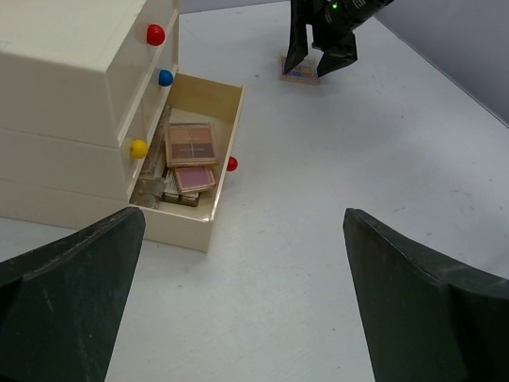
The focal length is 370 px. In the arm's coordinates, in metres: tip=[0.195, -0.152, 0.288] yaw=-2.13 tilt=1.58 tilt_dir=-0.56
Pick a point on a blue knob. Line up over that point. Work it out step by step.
Blue knob: at (165, 77)
Where the gripper would land: (196, 371)
Gap right in the image ≈ -0.075 m
Gap up in the image ≈ 0.274 m
Image right, in the arm's axes = (cos(yaw), sin(yaw)) = (cos(-2.13), sin(-2.13)) = (-0.531, -0.848)
Image up, in the arm's axes = (-sin(yaw), cos(yaw)) = (0.848, -0.531)
Move = gap right · image right + gap up · image up = -0.075 · (-0.531, -0.848) + 0.274 · (0.848, -0.531) = (0.272, -0.082) m
New position = tip + move = (0.195, -0.152) + (0.272, -0.082) = (0.467, -0.234) m
Length of the move = √(0.272² + (-0.082)²) = 0.284 m
Lined up before moving (within 0.02 m)? 0.284 ≥ 0.02, so no
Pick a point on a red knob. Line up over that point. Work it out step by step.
Red knob: at (156, 35)
Where the gripper would land: (196, 371)
Gap right in the image ≈ -0.077 m
Gap up in the image ≈ 0.234 m
Image right, in the arm's axes = (cos(yaw), sin(yaw)) = (cos(-2.13), sin(-2.13)) = (-0.531, -0.848)
Image up, in the arm's axes = (-sin(yaw), cos(yaw)) = (0.848, -0.531)
Move = gap right · image right + gap up · image up = -0.077 · (-0.531, -0.848) + 0.234 · (0.848, -0.531) = (0.239, -0.059) m
New position = tip + move = (0.195, -0.152) + (0.239, -0.059) = (0.434, -0.211) m
Length of the move = √(0.239² + (-0.059)²) = 0.246 m
Lined up before moving (within 0.02 m)? 0.246 ≥ 0.02, so no
